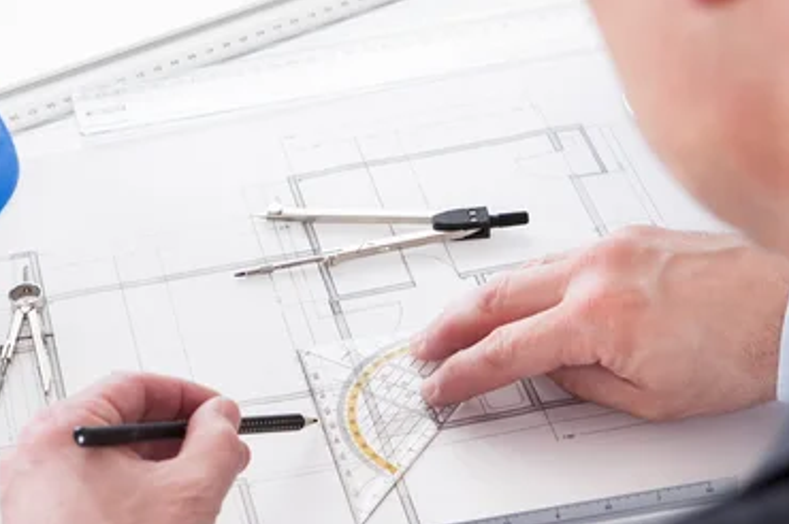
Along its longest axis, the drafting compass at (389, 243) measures 17.1 cm.
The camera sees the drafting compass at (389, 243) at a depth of 106.9 cm.
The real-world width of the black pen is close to 0.8 cm.
